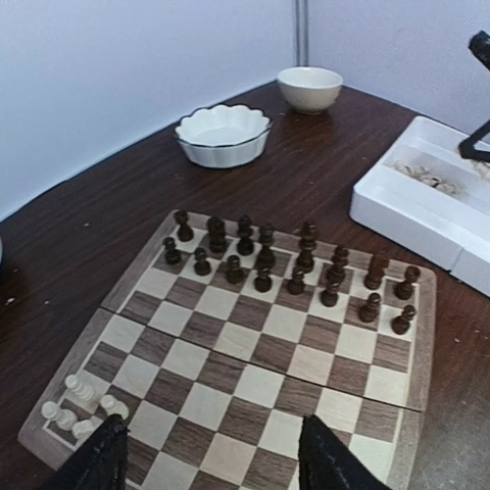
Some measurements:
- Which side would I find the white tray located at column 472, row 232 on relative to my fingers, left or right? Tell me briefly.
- I'm going with right.
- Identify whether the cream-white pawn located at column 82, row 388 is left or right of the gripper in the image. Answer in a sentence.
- For the cream-white pawn located at column 82, row 388, it's left.
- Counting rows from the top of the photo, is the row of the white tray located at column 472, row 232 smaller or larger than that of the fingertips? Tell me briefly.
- The row number is smaller for the white tray located at column 472, row 232.
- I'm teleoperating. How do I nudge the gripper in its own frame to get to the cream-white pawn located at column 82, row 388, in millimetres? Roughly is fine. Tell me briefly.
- Shift 101 millimetres left, 105 millimetres down and 111 millimetres forward.
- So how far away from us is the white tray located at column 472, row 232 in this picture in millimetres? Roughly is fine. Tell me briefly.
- About 307 millimetres from the camera.
